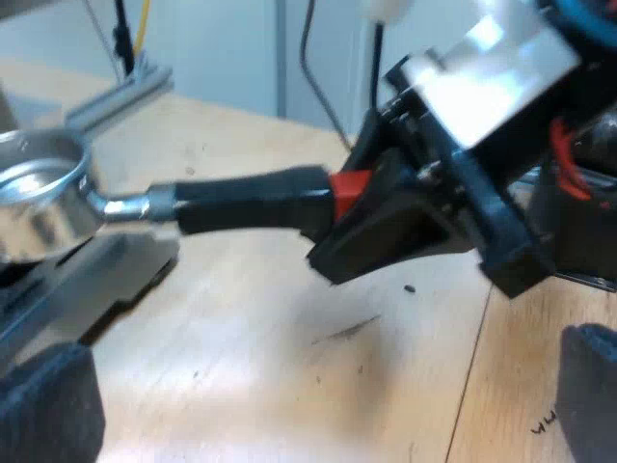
Which is the closer of the two, the surface at (517, 286) or the surface at (410, 233)?
A: the surface at (517, 286)
B: the surface at (410, 233)
A
Judging from the image, how far is the surface at (252, 367) from the surface at (65, 432)?
A: 87.8 cm
B: 32.0 cm
C: 53.0 cm
B
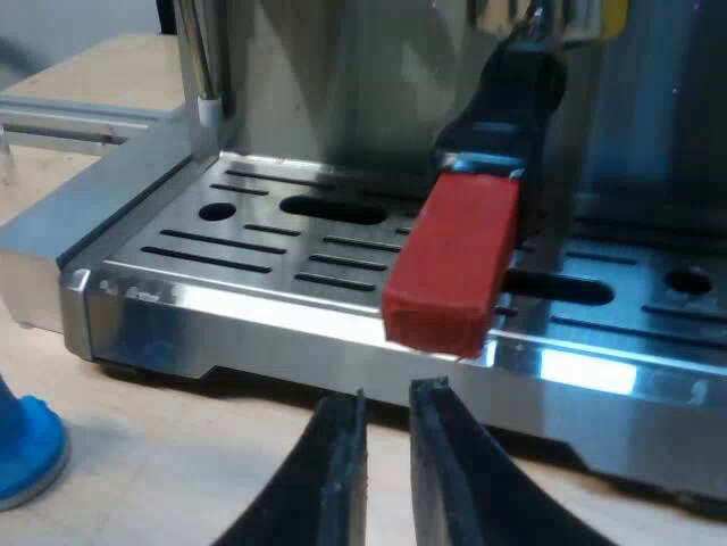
Which is the closer of the two, the surface at (562, 327) or the surface at (449, 50)?
A: the surface at (562, 327)
B: the surface at (449, 50)
A
Judging from the image, how far is the surface at (118, 90) from the surface at (562, 327)?
A: 54.1 cm
B: 86.7 cm
A
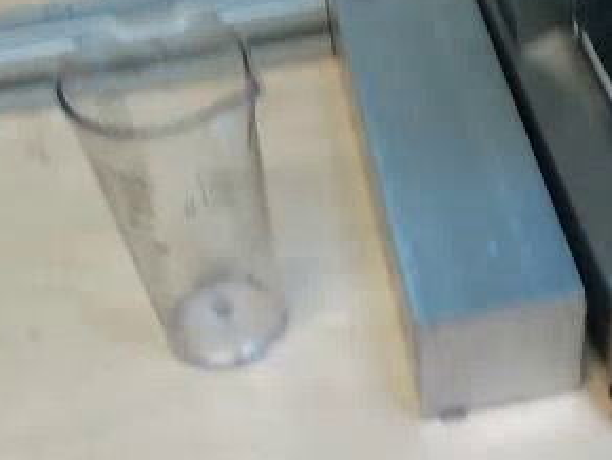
Which is the closer of the two, the surface at (224, 323) or the surface at (64, 180)?
A: the surface at (64, 180)
B: the surface at (224, 323)
B
Judging from the image, how far is the surface at (501, 133) from the surface at (64, 180)?
A: 93.3 cm
B: 17.6 cm
C: 30.7 cm
D: 53.5 cm
B
